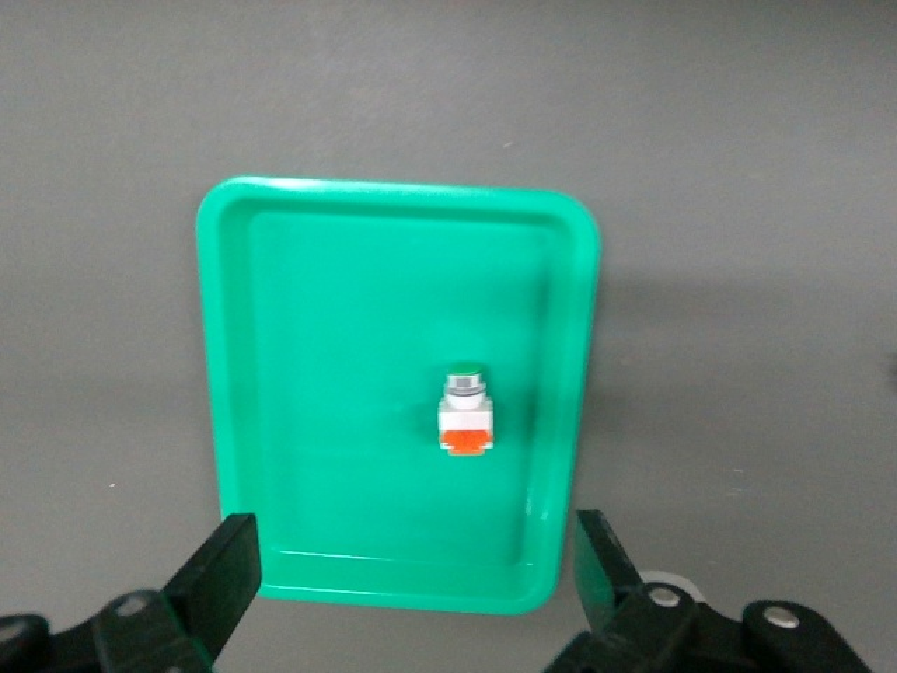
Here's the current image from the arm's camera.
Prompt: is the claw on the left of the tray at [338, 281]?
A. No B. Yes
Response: A.

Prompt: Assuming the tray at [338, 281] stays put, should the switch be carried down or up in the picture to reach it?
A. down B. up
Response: B.

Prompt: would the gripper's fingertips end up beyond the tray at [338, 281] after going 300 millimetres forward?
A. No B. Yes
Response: B.

